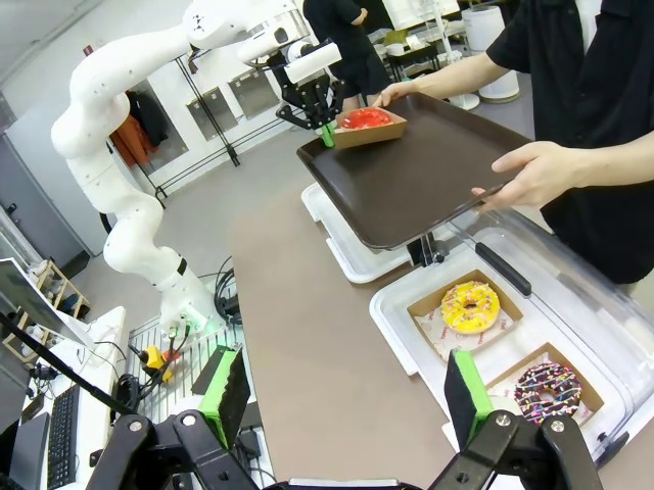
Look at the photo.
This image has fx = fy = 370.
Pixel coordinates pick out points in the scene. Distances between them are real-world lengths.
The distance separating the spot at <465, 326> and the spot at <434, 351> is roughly 2.4 inches.
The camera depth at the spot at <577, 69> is 15.7 inches.
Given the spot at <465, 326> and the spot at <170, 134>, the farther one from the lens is the spot at <170, 134>.
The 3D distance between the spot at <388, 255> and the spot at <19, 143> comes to 169.8 inches.
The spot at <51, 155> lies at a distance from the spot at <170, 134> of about 55.8 inches.
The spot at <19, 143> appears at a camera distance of 115.4 inches.
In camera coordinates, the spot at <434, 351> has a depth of 21.3 inches.
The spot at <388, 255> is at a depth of 28.9 inches.
